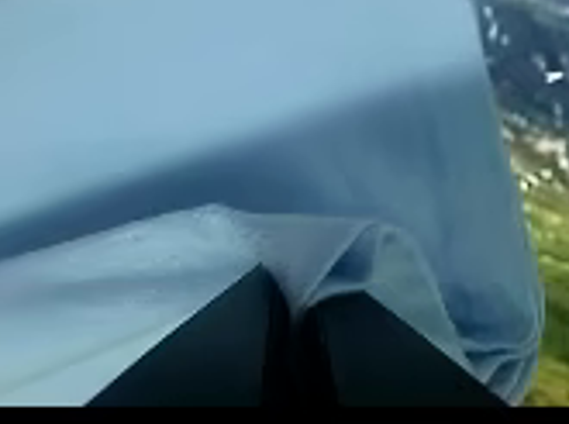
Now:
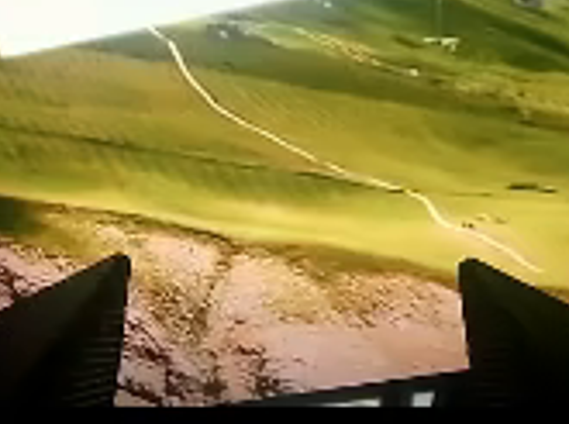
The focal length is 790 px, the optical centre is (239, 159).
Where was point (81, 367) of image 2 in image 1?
on the gripper
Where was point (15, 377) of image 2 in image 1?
on the gripper
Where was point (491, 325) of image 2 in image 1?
on the gripper
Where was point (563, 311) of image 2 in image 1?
on the gripper
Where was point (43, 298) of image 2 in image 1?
on the gripper
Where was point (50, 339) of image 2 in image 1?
on the gripper
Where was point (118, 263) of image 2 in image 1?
on the gripper
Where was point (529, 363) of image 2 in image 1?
on the gripper
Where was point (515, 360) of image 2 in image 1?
on the gripper
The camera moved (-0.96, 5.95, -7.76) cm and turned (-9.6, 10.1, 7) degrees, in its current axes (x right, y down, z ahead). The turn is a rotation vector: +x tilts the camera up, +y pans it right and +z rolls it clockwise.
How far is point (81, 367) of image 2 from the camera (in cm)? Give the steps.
Same point in image 1: it moves with the camera, so can't triangulate
Depth ~ 14.0 cm
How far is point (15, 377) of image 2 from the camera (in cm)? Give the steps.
Same point in image 1: it moves with the camera, so can't triangulate
Depth ~ 11.3 cm
